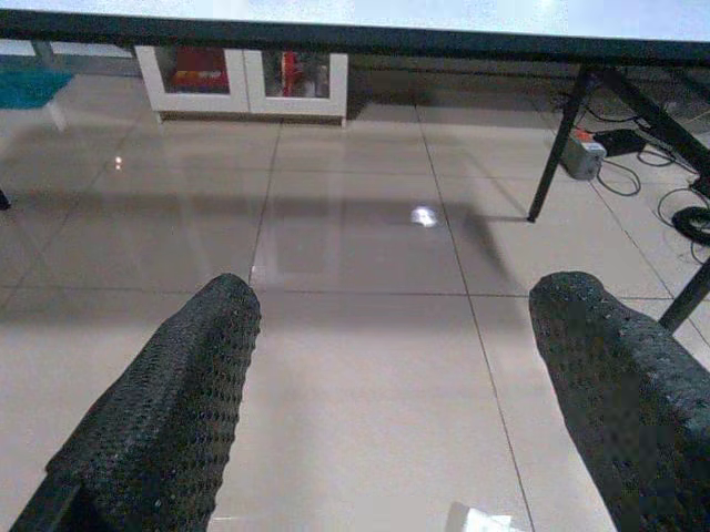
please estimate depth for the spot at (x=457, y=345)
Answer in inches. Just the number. 40.3
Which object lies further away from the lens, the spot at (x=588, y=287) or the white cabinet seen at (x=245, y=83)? white cabinet seen at (x=245, y=83)
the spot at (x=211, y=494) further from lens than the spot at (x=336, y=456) No
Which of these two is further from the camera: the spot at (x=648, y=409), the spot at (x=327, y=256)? spot at (x=327, y=256)
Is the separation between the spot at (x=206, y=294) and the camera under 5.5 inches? Yes
